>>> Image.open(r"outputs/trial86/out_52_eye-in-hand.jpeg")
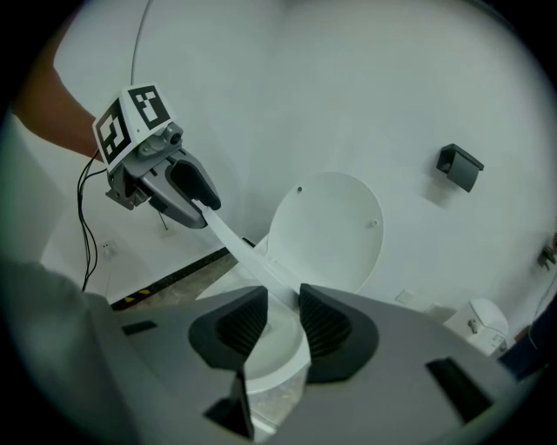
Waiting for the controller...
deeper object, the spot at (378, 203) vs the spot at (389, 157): The spot at (389, 157)
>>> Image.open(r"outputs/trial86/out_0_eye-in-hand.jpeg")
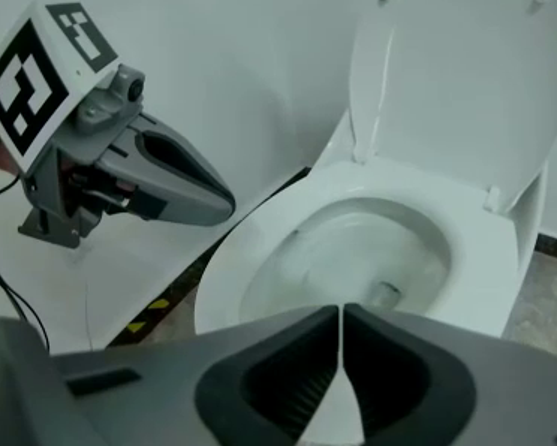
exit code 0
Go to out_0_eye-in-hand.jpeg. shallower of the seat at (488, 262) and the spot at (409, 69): The seat at (488, 262)
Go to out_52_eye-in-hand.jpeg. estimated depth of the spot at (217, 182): 744 millimetres
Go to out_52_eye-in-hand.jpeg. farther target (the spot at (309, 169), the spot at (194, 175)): The spot at (309, 169)
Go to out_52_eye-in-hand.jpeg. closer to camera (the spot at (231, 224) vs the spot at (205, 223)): The spot at (205, 223)
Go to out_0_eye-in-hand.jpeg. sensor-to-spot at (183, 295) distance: 803 millimetres
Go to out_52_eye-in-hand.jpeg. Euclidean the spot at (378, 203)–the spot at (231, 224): 967 millimetres
